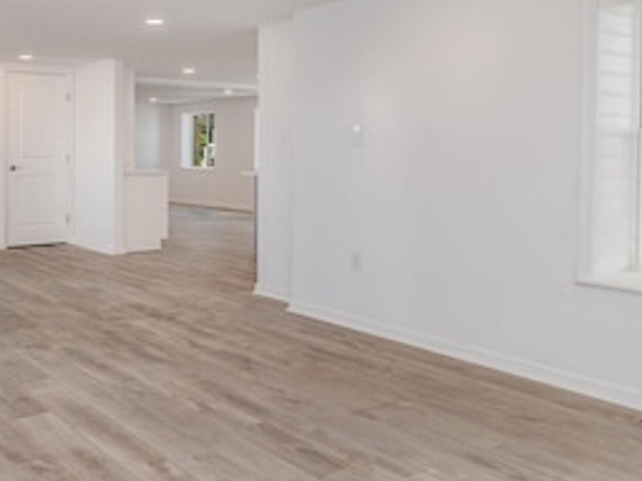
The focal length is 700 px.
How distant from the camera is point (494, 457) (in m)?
3.12

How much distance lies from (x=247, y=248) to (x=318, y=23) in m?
4.16

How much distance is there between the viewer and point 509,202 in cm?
423

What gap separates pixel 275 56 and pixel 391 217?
182 cm

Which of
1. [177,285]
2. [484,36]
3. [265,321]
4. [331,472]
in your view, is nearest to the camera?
[331,472]

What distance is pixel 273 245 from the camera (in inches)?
232

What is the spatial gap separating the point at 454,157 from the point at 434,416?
1.63 m

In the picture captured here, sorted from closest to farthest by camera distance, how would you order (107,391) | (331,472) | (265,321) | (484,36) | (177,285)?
(331,472) < (107,391) < (484,36) < (265,321) < (177,285)

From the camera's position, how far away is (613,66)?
393 cm

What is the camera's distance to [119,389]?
352 cm

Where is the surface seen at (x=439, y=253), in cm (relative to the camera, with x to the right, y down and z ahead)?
(68, 6, 457)

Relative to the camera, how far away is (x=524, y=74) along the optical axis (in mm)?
4104

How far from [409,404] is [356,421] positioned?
1.29ft

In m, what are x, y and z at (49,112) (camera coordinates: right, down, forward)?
(-3.40, -1.60, 8.18)

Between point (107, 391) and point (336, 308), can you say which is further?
point (336, 308)

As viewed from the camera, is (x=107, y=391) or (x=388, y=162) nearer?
(x=107, y=391)

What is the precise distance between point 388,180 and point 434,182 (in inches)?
13.7

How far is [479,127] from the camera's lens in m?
4.31

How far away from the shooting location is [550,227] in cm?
410

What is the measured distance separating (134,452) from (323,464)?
0.75 metres

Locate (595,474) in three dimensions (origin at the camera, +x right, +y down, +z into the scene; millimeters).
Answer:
(993, 869, 3051)

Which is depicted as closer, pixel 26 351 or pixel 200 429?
pixel 200 429

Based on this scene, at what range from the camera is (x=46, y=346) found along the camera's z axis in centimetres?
416
